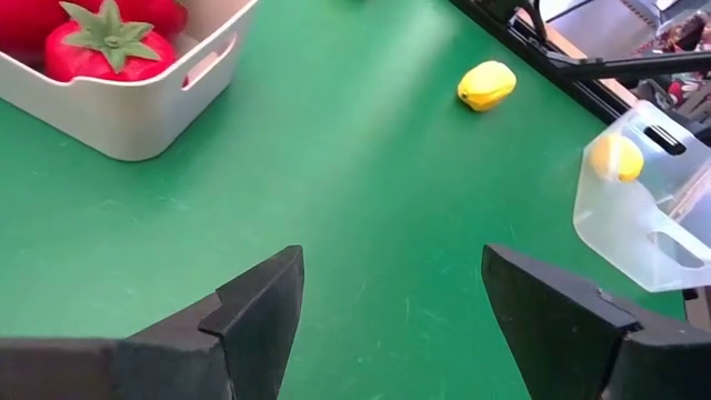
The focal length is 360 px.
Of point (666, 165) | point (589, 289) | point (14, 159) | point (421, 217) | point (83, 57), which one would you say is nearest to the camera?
point (589, 289)

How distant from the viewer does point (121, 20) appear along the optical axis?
0.644 feet

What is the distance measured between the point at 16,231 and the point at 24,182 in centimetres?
3.0

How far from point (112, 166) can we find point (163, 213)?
0.044 metres

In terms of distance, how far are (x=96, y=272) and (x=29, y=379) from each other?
0.644ft

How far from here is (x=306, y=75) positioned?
0.333 m

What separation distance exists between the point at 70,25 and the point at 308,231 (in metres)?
0.178

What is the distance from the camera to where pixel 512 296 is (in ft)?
0.290

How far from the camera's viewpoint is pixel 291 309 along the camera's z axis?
0.095 m

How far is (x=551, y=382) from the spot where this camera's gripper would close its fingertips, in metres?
0.050

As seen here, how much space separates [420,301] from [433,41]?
337 millimetres

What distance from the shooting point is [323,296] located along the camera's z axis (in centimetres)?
24.4

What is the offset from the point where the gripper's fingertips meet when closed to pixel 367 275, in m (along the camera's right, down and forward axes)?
(-0.004, 0.033, 0.156)

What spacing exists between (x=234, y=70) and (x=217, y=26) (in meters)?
0.037

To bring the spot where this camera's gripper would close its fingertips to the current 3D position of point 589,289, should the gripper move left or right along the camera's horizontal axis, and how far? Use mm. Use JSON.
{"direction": "right", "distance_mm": 39}

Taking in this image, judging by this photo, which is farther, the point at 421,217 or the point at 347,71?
the point at 347,71

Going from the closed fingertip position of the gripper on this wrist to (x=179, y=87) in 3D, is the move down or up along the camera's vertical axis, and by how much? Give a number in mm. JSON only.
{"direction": "up", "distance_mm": 85}

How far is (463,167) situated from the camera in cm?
36.7

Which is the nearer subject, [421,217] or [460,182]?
[421,217]

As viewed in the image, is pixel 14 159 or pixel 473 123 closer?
pixel 14 159

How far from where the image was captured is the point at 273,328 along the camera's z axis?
8.2 centimetres

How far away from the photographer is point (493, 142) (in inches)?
16.05

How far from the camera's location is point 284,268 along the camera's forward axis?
88 millimetres

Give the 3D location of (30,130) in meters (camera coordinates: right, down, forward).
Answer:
(-0.198, -0.044, 0.215)

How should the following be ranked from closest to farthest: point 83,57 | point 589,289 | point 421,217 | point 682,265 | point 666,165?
point 589,289
point 83,57
point 421,217
point 682,265
point 666,165

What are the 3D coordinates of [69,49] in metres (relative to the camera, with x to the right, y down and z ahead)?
(-0.149, -0.080, 0.183)

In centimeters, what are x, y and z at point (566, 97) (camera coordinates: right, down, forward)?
(31.5, -16.2, 54.2)
